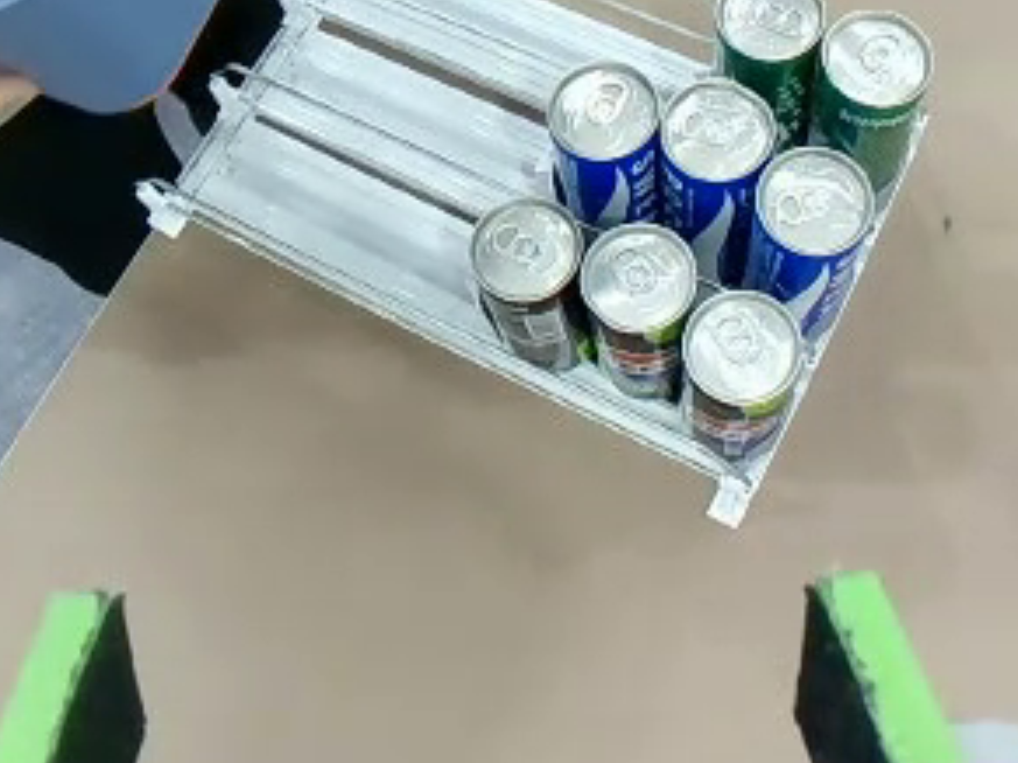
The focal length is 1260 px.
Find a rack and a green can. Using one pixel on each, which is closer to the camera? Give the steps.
Rack: pixel (351, 162), depth ≈ 72.7 cm
Green can: pixel (872, 82), depth ≈ 54.9 cm
Depths: 54.9 < 72.7
Closer: green can
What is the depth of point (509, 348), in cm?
62.0
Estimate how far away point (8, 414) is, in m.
1.662
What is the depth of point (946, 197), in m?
0.669
